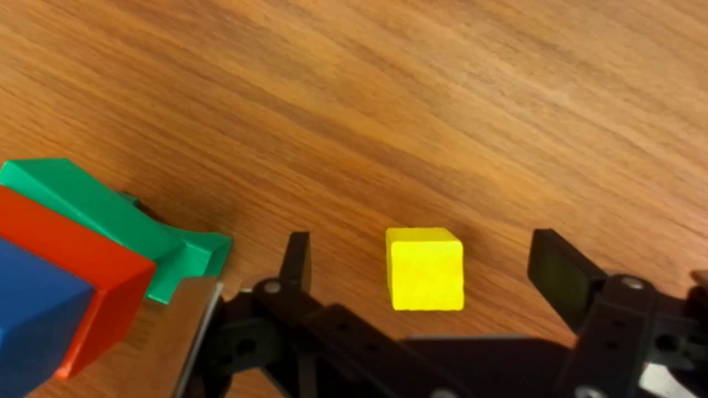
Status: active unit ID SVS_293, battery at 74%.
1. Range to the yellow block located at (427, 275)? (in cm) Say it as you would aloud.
Seventeen centimetres
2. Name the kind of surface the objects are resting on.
A brown wood-grained surface
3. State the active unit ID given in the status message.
SVS_293
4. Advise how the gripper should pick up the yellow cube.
Keep the cube centred between the two jaws and close them gently on its opposite sides.
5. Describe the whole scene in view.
A black gripper is open around a small yellow cube on a wood-grained surface. To the left, green, red and blue blocks sit close together, partly cut off by the edge of the photo.
